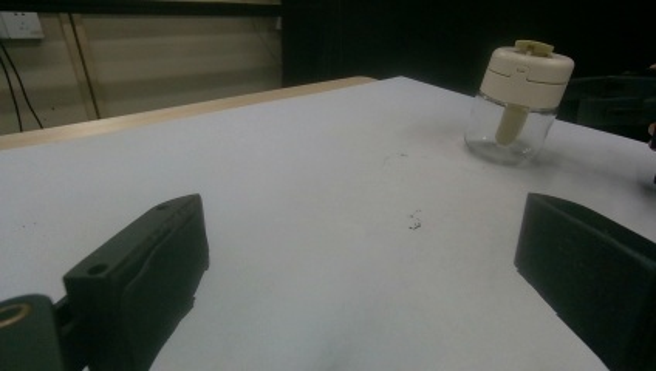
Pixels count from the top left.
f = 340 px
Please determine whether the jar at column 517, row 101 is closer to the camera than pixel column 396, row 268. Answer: no
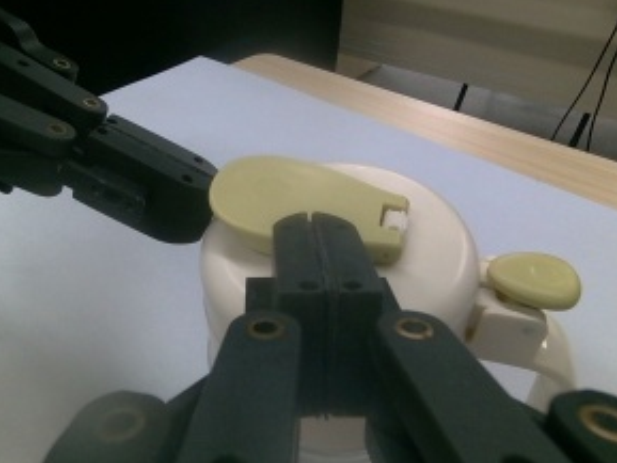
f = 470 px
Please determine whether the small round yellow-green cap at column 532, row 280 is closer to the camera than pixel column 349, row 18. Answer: yes
